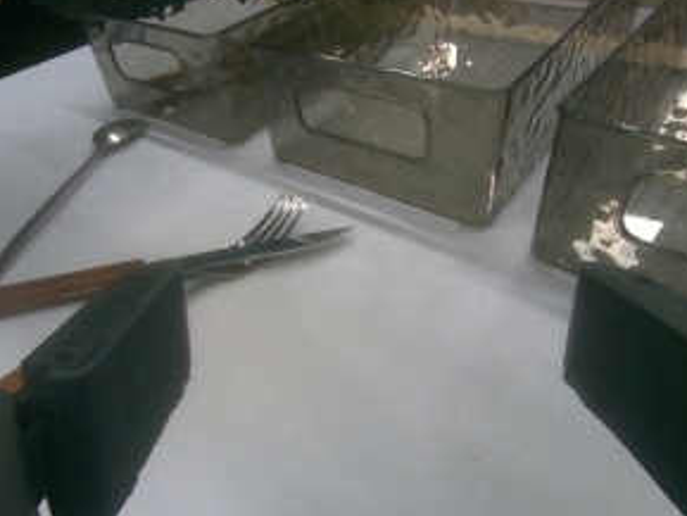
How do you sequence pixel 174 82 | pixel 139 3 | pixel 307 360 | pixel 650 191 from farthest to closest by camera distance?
pixel 139 3
pixel 174 82
pixel 650 191
pixel 307 360

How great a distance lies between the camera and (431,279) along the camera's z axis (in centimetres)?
24.8

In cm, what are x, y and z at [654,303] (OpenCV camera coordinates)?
(4.9, 0.7, 8.2)

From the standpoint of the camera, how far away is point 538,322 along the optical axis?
22.5 centimetres

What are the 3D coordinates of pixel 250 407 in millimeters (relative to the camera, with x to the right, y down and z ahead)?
(-37, 59, 204)

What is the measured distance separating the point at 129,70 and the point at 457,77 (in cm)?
25.0

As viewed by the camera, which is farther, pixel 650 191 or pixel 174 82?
pixel 174 82

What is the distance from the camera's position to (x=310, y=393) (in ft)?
0.679

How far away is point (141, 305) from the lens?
0.077 metres

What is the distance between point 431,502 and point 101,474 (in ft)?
0.441

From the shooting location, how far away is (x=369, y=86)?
0.254 metres

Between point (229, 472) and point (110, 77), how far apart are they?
0.337 m

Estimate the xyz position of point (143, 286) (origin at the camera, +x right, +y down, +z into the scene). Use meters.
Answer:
(-0.032, 0.005, 0.082)

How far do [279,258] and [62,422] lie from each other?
8.11 inches

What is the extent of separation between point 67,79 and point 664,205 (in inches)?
18.92

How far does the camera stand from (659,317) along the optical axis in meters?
0.078

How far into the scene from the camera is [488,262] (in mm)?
254

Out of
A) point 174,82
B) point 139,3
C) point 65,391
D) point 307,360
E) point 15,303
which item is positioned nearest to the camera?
point 65,391

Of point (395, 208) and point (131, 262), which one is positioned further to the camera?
point (395, 208)

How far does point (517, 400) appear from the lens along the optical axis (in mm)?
198

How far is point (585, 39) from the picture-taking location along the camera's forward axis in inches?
11.30

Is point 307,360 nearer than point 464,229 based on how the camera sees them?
Yes

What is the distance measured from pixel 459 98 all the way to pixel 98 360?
0.202 meters
